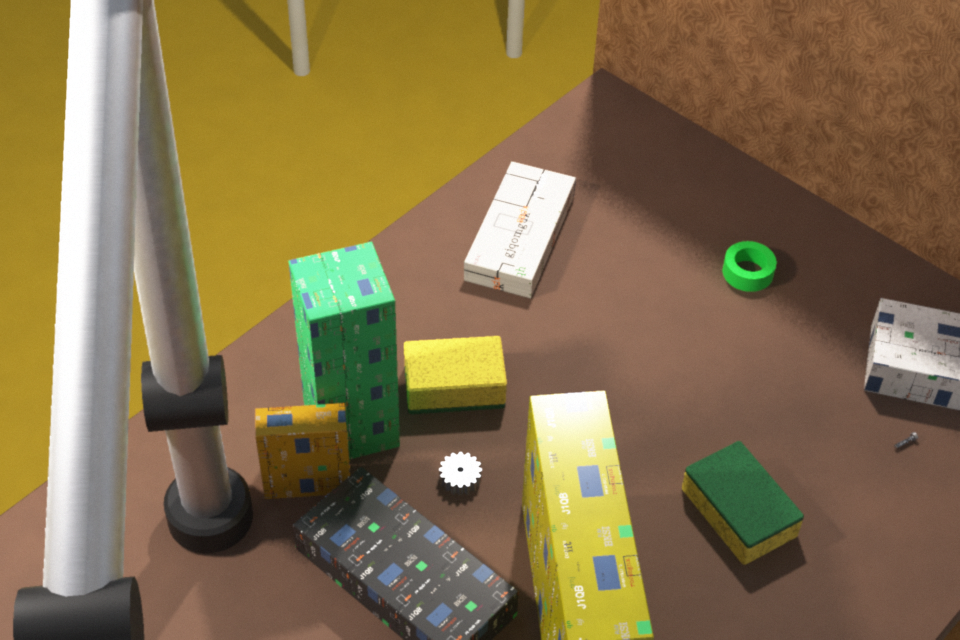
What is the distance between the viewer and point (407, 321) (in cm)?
150.4

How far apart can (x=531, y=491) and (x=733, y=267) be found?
14.75 inches

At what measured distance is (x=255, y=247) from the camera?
2.481 metres

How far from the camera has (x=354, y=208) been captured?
2.541 meters

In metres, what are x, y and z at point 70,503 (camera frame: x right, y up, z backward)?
(-0.222, -0.099, -0.846)

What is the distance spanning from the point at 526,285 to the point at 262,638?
1.433 feet

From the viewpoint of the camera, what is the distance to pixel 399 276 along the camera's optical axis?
1.541 m

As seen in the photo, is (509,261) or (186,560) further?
(509,261)

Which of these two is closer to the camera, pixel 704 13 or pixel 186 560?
pixel 186 560

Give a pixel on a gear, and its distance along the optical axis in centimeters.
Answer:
(460, 474), 137.3 centimeters

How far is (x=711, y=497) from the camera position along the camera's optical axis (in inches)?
52.78

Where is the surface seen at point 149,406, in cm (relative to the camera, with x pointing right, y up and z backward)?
(-25.2, -6.6, -118.8)

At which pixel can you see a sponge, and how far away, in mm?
[455,375], 1415 mm

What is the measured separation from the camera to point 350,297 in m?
1.255

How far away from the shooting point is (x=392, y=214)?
8.313ft

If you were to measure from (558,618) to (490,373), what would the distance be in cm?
31.4

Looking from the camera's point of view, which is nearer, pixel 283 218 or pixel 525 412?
pixel 525 412

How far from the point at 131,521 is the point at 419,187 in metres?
1.301

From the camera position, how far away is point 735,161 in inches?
65.21
